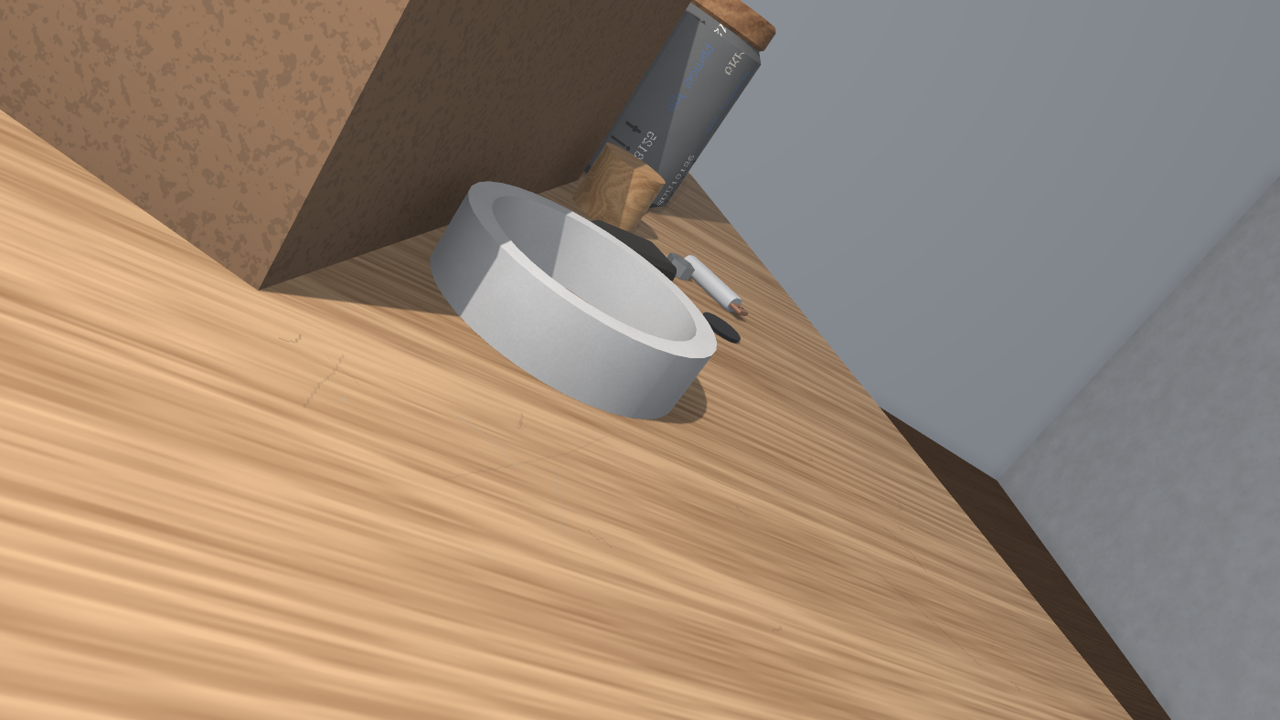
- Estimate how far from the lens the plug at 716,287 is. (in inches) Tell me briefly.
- Roughly 17.6 inches from the viewpoint.
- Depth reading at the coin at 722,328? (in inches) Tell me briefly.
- That's 16.0 inches.
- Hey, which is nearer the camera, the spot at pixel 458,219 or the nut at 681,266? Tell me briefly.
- The spot at pixel 458,219.
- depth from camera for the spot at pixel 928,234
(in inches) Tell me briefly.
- It's about 132.5 inches away.
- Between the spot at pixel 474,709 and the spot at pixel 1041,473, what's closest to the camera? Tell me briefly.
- Closer: the spot at pixel 474,709
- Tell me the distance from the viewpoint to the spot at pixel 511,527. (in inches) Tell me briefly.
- It's about 7.4 inches away.
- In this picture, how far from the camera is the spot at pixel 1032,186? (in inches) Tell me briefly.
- Roughly 130.0 inches.
